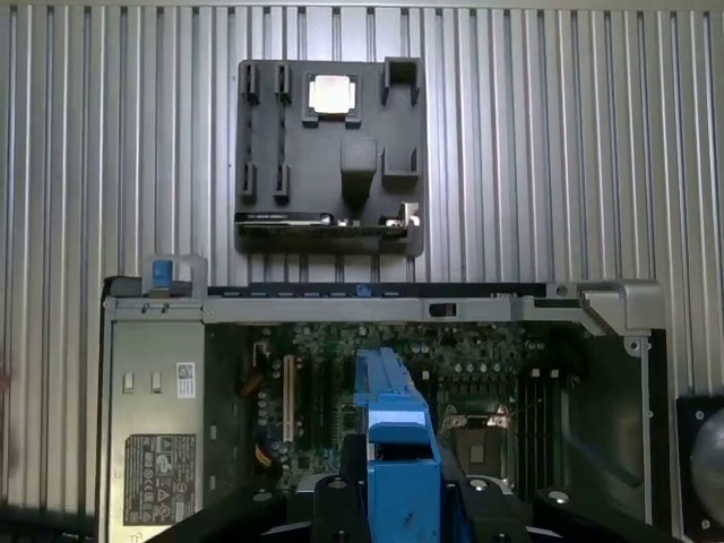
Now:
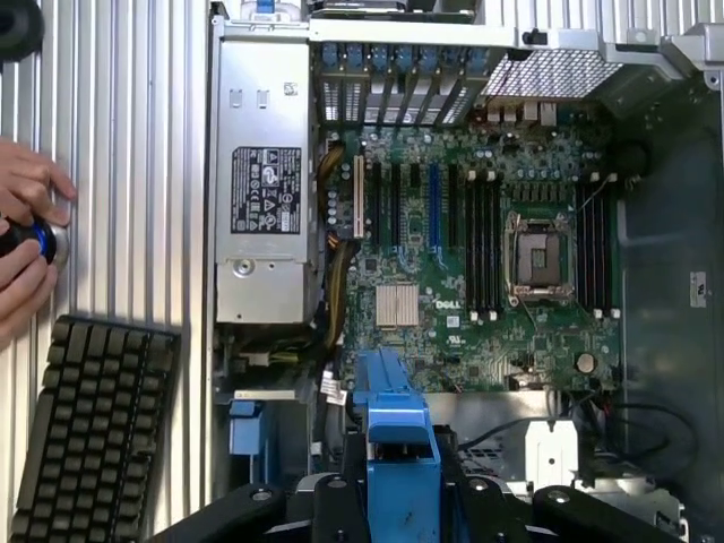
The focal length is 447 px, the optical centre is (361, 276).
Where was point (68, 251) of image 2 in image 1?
out of view
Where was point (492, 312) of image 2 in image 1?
hidden
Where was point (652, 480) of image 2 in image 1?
out of view
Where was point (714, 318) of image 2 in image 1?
out of view
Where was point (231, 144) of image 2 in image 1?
[124, 431]
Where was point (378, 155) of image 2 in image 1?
[311, 349]
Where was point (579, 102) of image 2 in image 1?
hidden
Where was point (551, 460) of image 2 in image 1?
out of view
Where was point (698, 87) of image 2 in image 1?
[621, 344]
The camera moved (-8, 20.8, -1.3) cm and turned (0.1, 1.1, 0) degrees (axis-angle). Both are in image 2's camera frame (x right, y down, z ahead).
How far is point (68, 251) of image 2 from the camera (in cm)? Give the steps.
In image 1: out of view, so can't triangulate
Depth by eye ≈ 47.6 cm
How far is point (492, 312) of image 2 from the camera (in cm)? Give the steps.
In image 1: hidden, so can't triangulate
Depth by eye ≈ 46.1 cm
